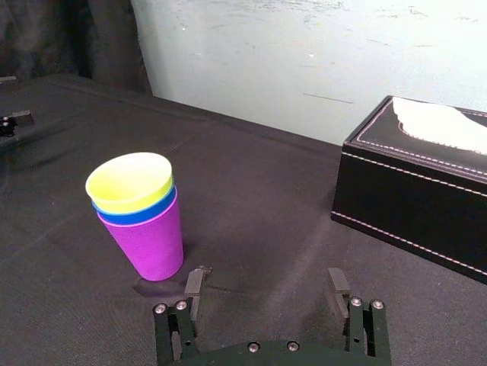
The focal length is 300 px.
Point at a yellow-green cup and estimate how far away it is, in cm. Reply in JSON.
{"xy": [131, 182], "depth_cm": 25.0}
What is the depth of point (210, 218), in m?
0.334
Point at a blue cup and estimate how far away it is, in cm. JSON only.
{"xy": [139, 216], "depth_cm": 21.4}
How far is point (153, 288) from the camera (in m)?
0.268
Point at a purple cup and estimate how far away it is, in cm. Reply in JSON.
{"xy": [151, 243], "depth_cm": 23.3}
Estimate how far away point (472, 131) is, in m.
0.244
